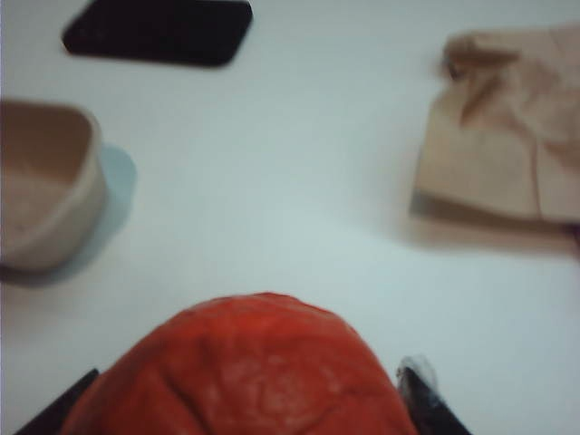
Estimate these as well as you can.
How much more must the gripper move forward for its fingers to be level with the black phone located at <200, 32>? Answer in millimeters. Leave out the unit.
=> 327
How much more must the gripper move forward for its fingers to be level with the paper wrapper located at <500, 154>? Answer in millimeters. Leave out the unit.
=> 158
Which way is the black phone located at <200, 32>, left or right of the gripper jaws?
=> left
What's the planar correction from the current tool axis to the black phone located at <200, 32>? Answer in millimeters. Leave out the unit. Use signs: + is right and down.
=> (-80, -30)
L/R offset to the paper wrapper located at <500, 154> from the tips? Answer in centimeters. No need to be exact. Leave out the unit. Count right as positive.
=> +12
